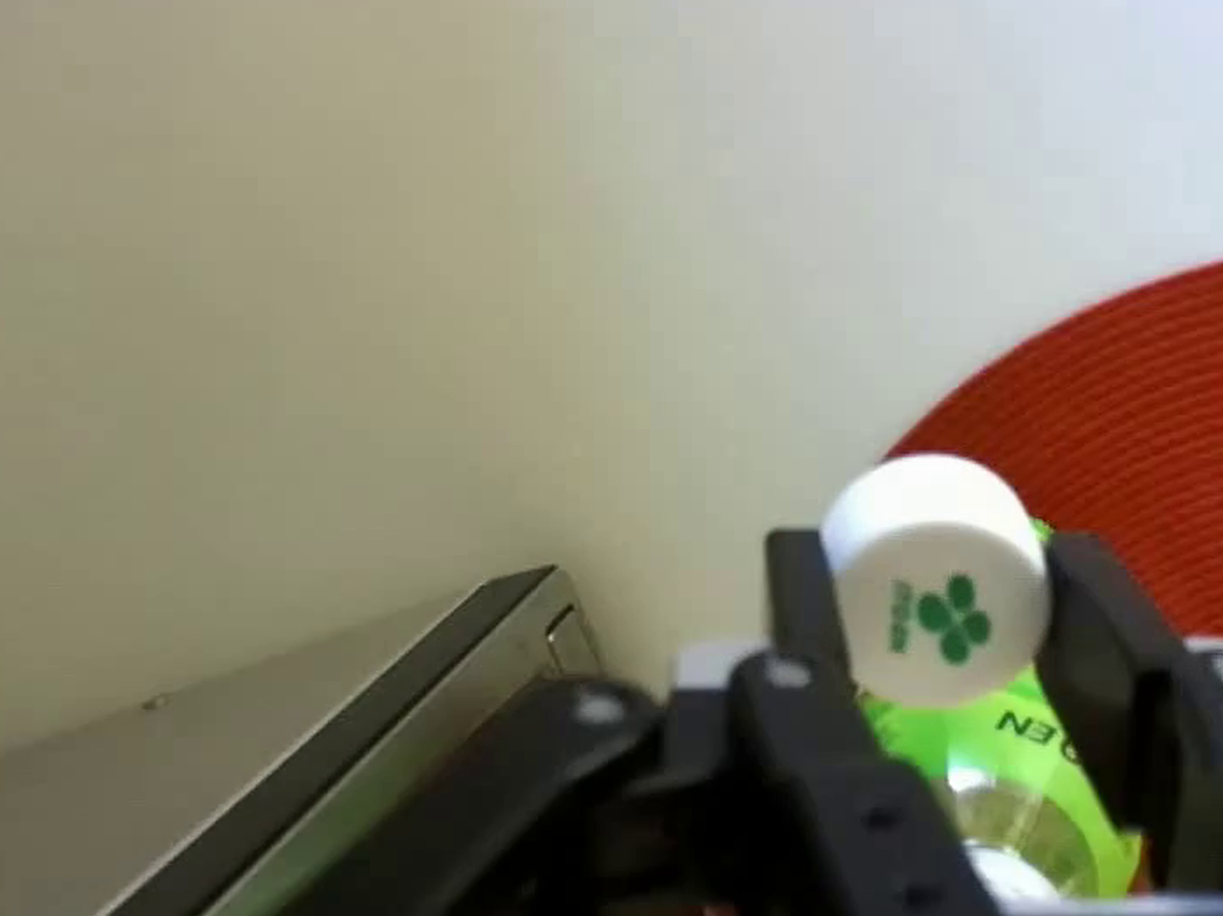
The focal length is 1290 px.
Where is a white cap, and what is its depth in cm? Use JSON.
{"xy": [934, 582], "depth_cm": 16.2}
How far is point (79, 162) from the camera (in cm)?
45.5
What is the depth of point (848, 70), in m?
0.393
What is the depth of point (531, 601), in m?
0.398
